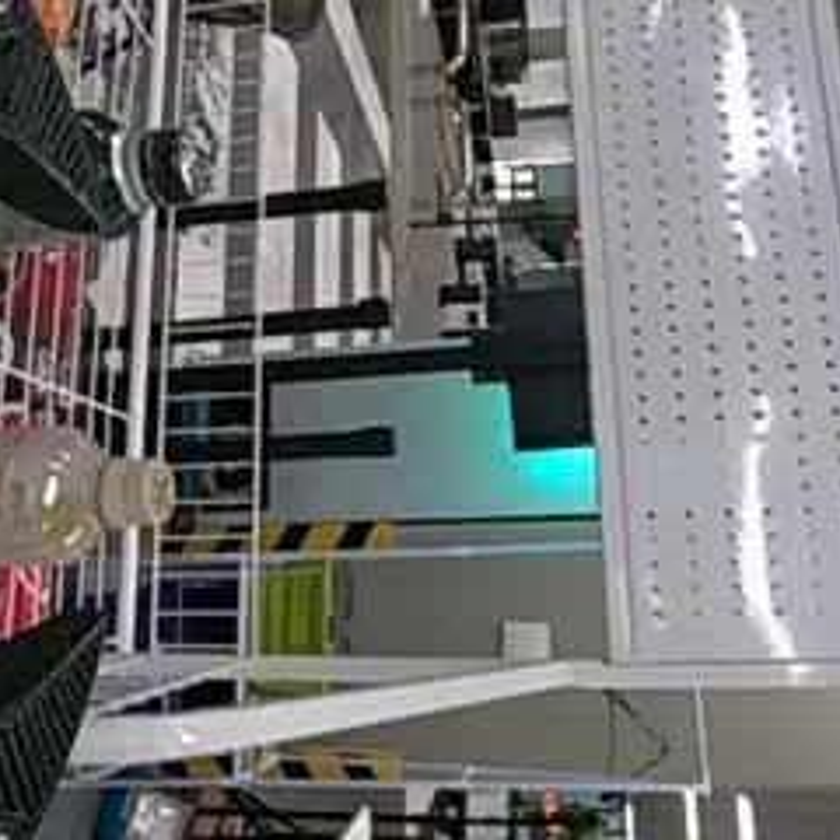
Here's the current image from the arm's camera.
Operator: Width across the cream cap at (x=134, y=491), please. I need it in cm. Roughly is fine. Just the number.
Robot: 3
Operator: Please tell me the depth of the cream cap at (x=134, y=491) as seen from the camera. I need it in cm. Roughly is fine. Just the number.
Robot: 33
